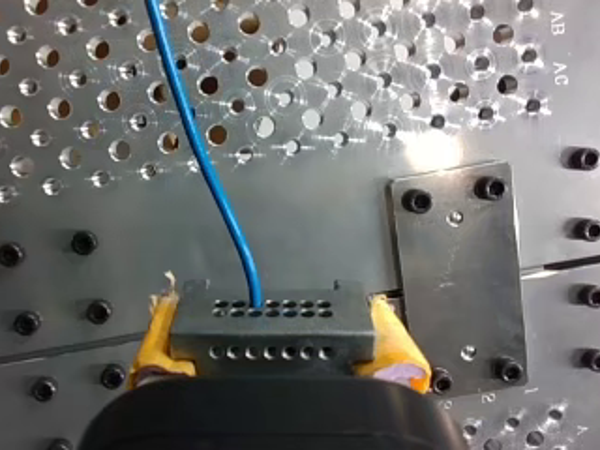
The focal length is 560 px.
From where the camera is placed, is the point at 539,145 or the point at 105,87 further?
the point at 539,145

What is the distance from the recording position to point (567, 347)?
10.28 inches

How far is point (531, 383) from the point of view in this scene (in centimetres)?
26.2

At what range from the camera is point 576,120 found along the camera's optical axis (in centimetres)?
24.6

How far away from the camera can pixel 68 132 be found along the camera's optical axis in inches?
8.84

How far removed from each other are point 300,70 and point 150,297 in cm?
11.4

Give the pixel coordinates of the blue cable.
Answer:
(205, 169)

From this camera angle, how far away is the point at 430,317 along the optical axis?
0.25 metres

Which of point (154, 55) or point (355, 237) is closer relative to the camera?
point (154, 55)

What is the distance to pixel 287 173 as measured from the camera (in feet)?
0.78

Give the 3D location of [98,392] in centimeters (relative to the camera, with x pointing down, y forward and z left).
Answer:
(7.4, 24.2, 8.9)

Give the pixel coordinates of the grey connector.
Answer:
(270, 325)

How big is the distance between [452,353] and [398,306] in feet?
0.10

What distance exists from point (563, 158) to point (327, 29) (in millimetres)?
113

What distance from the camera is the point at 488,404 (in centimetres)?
26.2

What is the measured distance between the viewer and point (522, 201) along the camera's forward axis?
0.816 ft

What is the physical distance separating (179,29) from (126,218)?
0.08 m

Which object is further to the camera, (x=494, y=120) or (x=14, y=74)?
(x=494, y=120)

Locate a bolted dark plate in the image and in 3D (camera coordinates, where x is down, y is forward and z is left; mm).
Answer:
[452,272], at (21, 246, -65)

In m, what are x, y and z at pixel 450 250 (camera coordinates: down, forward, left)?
(0.011, 0.244, -0.064)
